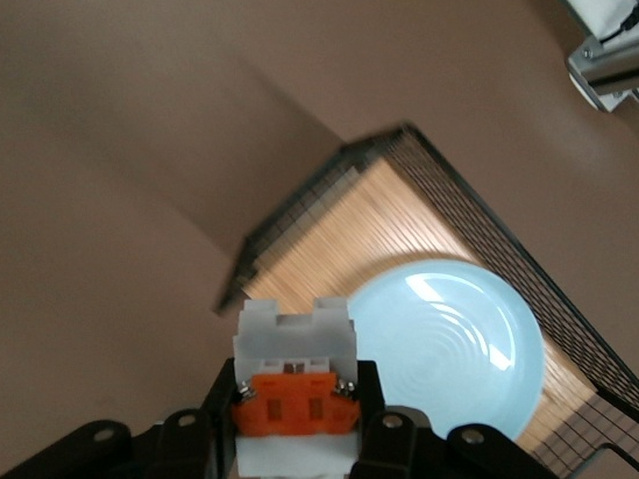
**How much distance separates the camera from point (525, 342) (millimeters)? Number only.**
364

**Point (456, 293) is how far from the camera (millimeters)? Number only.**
360

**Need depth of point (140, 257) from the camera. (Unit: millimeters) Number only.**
495

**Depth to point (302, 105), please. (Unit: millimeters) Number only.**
483

